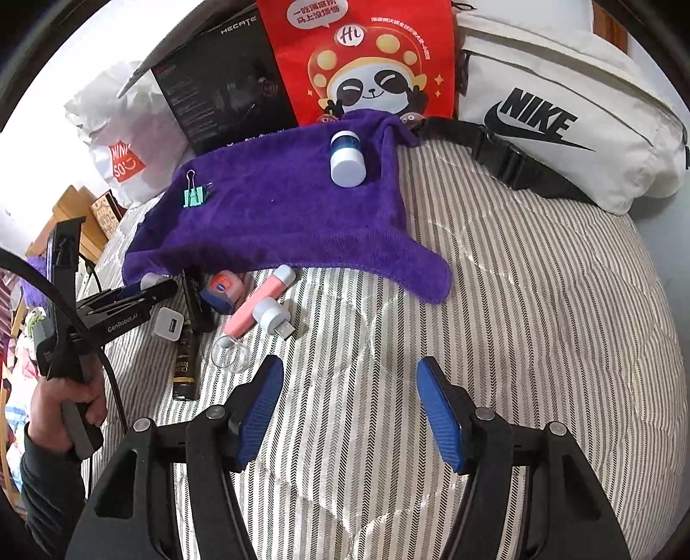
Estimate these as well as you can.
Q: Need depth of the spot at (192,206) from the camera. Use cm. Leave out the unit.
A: 31.7
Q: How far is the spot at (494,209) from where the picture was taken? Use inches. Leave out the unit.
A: 8.8
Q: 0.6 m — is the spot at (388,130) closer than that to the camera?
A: yes
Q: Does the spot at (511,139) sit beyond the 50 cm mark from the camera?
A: no
